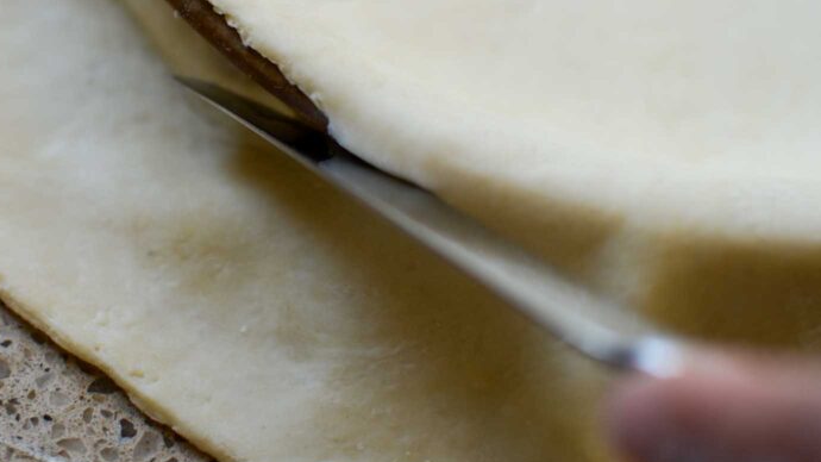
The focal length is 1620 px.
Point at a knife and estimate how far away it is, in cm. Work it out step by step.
Location: (461, 241)
Endpoints: (179, 76), (676, 369)
Span in pixels = sqrt((676 - 179)^2 + (369 - 76)^2) = 577 px
True span: about 8.5 cm
Depth = focal length * true span / span in pixels = 1620 * 8.5 / 577 = 23.9 cm
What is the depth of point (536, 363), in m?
0.257
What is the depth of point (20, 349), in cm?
27.5
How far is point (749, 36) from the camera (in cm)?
28.0
